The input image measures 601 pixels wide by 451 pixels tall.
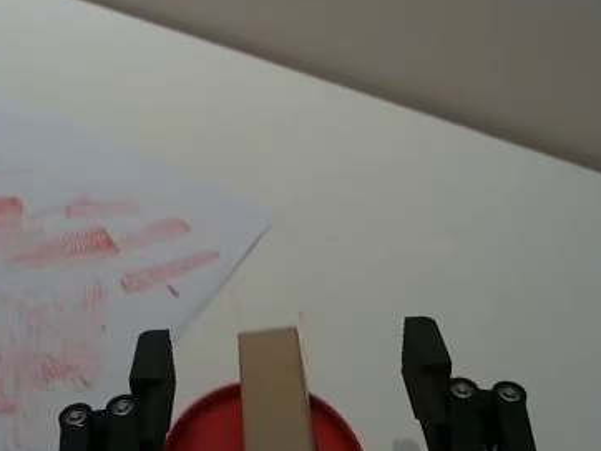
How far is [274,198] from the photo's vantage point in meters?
0.30

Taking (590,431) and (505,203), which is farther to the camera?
(505,203)

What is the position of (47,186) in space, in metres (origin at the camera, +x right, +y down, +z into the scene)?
(-0.112, -0.017, 0.284)

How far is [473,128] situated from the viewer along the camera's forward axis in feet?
1.27

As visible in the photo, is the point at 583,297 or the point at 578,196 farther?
the point at 578,196

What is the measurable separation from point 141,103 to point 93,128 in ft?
0.10

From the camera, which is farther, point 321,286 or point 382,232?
point 382,232

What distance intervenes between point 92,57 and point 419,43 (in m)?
0.19

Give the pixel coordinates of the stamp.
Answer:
(279, 403)

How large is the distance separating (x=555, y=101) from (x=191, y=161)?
20.4 centimetres

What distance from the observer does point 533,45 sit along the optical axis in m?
0.35

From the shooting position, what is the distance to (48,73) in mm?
347

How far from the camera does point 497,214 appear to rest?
30.7 centimetres

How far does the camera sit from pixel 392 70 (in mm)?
383

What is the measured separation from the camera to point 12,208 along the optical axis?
27.1 cm

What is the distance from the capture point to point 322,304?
258mm

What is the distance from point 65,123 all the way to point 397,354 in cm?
19.5

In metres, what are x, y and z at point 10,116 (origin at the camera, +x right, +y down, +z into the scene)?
(-0.144, -0.054, 0.316)
